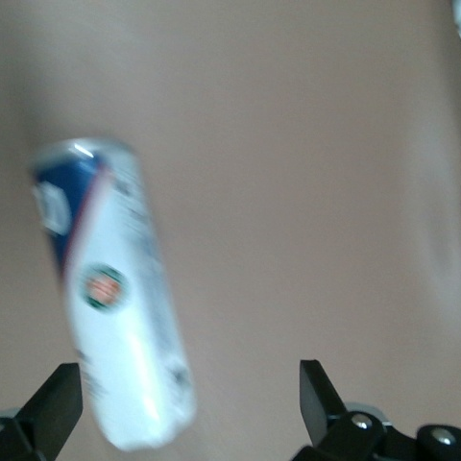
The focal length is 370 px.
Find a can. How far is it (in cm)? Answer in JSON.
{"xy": [88, 189], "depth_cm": 25.8}
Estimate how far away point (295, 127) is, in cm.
37.2
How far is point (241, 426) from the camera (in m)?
0.347
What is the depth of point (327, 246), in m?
0.379
